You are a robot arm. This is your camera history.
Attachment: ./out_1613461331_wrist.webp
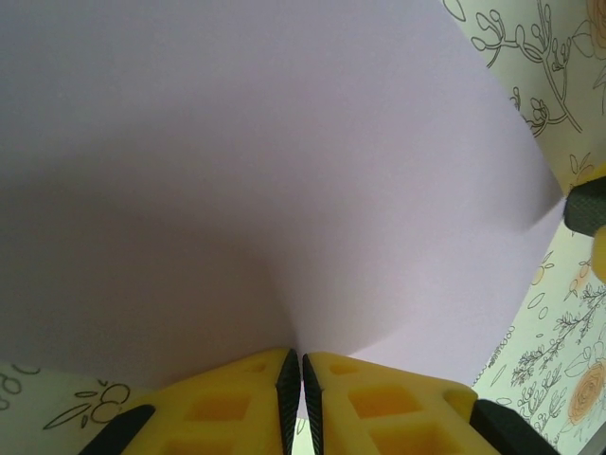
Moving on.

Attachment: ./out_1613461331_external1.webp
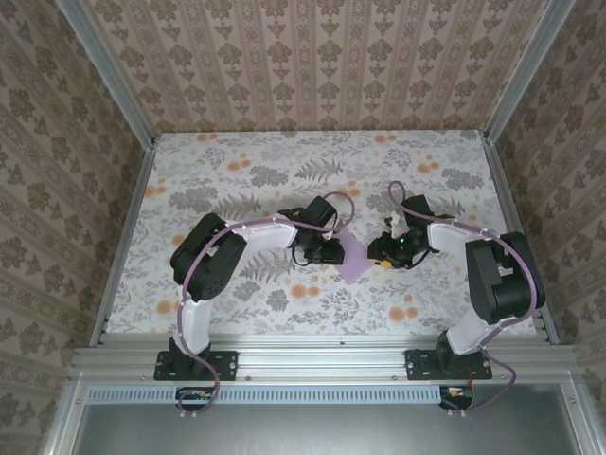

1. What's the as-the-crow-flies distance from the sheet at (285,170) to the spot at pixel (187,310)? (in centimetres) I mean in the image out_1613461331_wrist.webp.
3.6 cm
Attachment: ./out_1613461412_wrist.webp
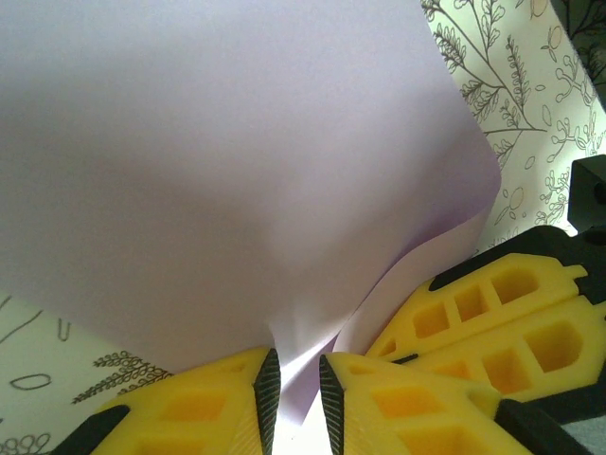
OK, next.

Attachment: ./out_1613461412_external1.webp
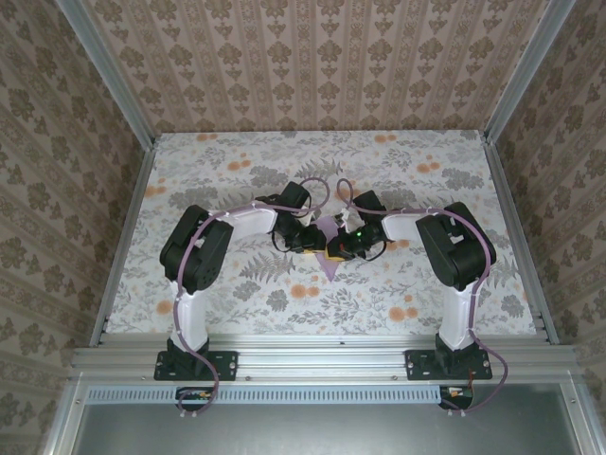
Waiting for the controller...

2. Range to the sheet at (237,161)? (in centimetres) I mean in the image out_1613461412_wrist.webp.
7.3 cm
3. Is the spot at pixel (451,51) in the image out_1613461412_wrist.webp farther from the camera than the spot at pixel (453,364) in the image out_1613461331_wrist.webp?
no
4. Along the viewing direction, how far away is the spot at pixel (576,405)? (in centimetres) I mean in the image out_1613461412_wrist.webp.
6.8 cm
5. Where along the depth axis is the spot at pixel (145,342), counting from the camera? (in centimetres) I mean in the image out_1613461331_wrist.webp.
7.3 cm
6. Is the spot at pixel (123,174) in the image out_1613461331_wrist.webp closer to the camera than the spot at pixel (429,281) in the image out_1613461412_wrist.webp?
yes
